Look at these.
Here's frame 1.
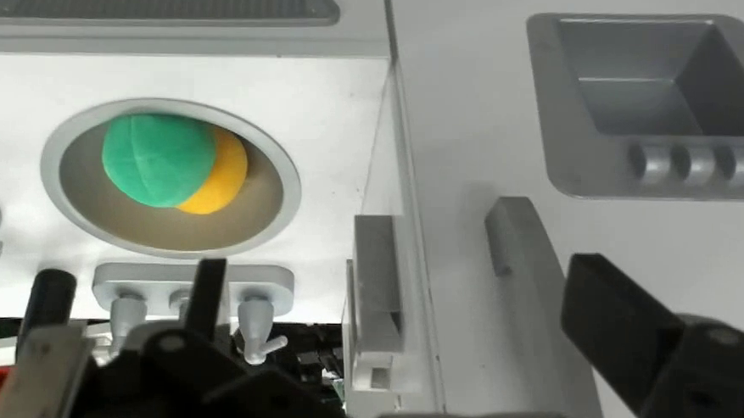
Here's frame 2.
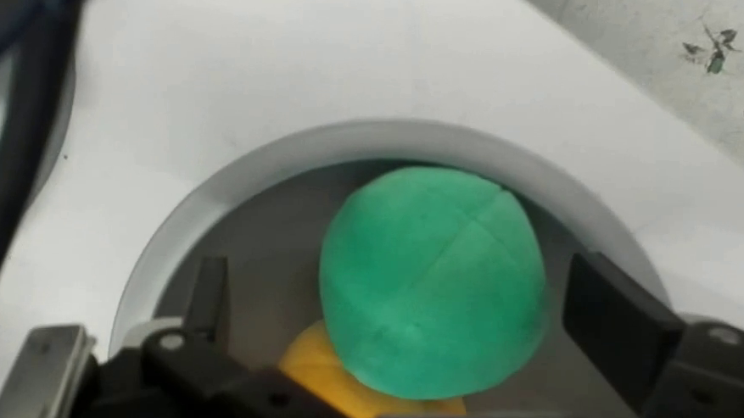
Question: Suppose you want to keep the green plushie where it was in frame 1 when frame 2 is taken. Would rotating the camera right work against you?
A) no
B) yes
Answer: A) no

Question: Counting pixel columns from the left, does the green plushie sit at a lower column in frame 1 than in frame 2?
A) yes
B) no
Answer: A) yes

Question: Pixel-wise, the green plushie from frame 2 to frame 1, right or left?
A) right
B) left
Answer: B) left

